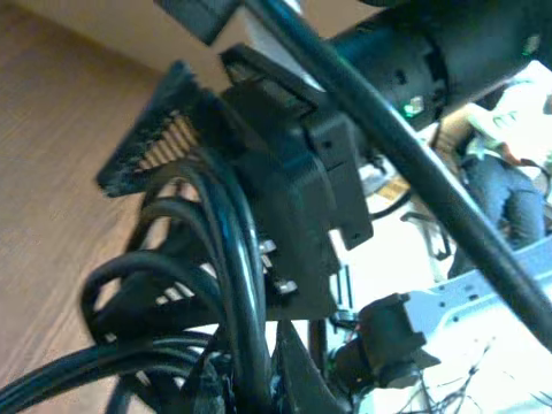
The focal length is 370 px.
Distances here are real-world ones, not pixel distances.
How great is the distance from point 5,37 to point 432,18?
2.532ft

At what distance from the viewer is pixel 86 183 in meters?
0.53

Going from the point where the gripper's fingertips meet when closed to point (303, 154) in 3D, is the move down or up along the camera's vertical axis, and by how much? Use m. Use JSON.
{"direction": "up", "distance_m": 0.049}

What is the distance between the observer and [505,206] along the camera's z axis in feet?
6.47

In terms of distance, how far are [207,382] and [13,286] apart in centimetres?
43.4

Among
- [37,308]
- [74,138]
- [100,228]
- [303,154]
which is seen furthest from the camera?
[74,138]

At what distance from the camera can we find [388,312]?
41.0cm

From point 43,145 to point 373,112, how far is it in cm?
58.1

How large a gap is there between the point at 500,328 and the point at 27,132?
65.5cm

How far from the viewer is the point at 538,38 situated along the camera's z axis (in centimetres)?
16.1

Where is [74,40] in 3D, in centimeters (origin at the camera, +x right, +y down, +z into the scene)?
(-40.8, -33.6, 73.6)

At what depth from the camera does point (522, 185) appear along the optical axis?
195.5 centimetres

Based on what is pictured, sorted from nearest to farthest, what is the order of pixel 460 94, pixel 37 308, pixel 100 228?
pixel 460 94 < pixel 37 308 < pixel 100 228

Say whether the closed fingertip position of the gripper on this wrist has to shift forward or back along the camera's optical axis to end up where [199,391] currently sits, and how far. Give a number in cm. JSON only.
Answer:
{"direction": "back", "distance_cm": 3.5}

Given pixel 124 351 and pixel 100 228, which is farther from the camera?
pixel 100 228

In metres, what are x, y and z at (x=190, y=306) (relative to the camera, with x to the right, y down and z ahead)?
(-0.029, 0.034, 0.125)

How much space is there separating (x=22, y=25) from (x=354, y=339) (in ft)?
2.64

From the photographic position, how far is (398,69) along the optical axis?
148mm

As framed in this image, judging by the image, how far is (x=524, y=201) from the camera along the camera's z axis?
76.02 inches

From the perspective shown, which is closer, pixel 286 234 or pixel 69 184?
pixel 286 234

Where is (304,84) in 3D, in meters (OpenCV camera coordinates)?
(0.010, -0.043, 0.133)

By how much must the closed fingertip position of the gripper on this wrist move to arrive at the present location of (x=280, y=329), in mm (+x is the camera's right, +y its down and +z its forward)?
(5, -5, -8)

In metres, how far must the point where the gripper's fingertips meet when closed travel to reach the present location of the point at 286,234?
0.03

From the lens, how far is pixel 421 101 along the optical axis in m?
0.15

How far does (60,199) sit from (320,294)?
0.48 metres

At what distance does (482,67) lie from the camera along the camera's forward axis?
15.6 cm
